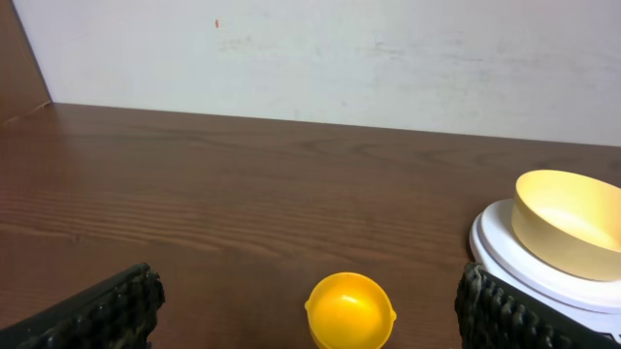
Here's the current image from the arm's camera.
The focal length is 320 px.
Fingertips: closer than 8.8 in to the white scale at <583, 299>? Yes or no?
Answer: no
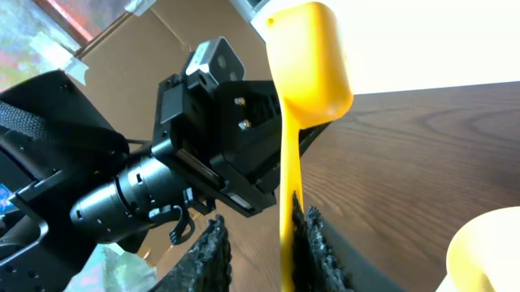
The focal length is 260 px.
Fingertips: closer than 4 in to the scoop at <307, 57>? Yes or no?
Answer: yes
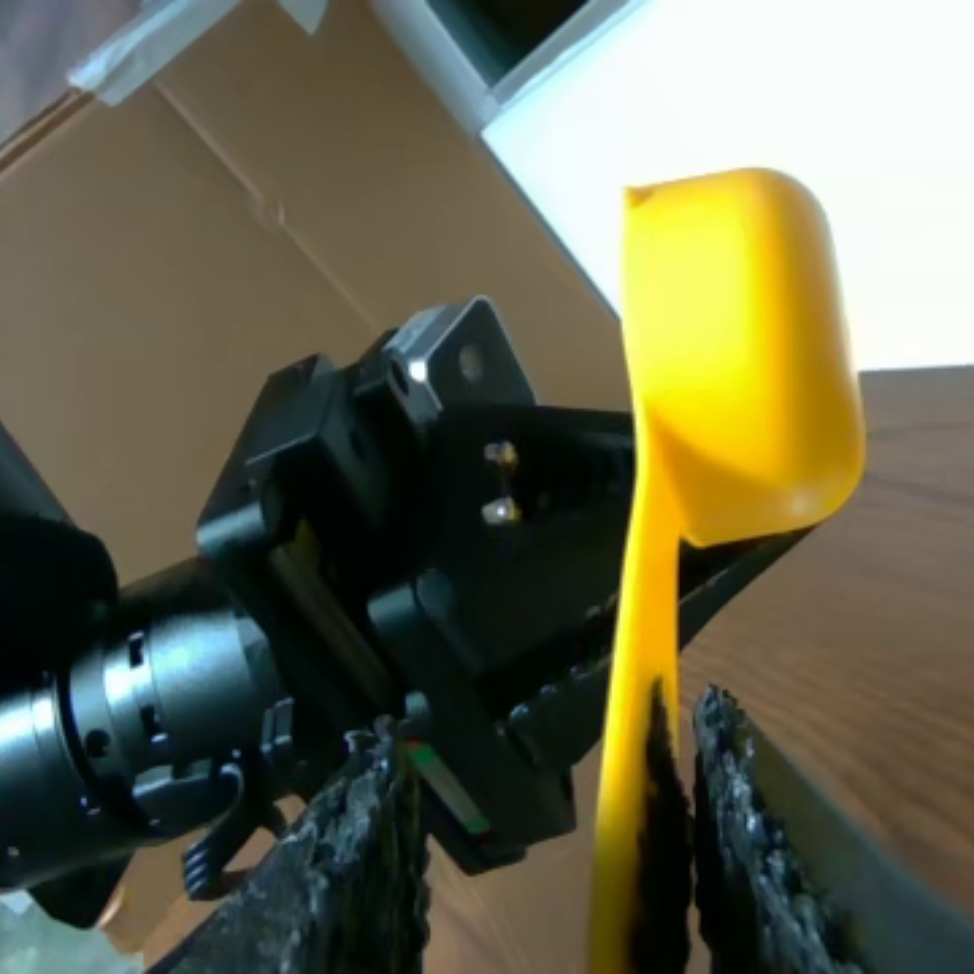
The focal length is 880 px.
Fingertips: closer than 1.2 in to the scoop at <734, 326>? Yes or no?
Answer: no
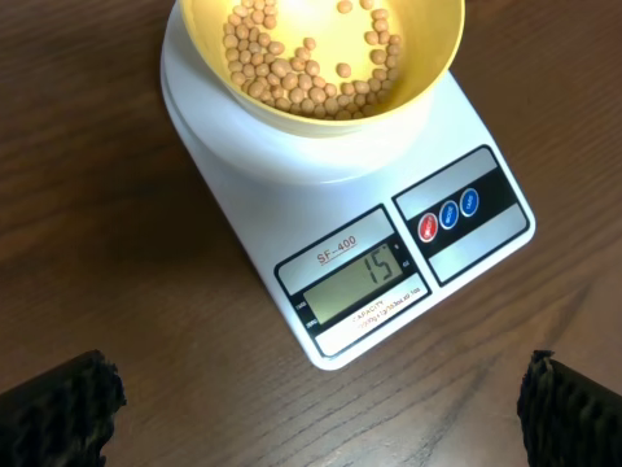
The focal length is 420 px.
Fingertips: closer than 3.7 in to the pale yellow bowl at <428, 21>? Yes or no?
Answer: no
